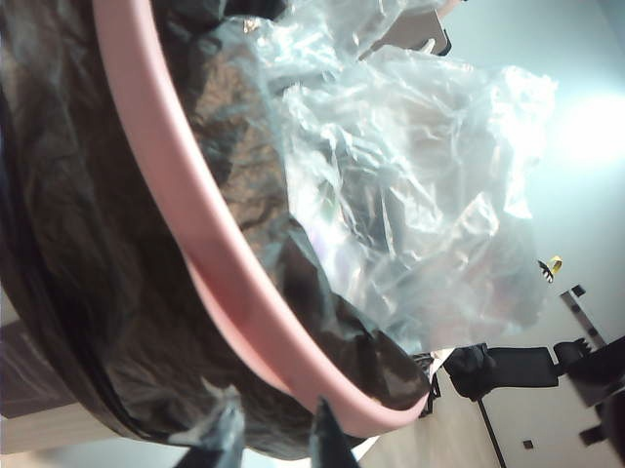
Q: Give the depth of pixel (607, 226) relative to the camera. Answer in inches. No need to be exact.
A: 169
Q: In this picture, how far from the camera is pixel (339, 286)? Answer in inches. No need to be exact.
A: 7
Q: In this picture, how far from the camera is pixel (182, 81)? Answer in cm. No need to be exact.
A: 11
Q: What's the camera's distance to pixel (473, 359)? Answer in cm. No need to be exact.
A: 299
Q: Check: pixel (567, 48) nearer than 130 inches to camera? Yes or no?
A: no
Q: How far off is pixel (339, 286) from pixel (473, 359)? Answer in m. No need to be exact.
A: 3.11
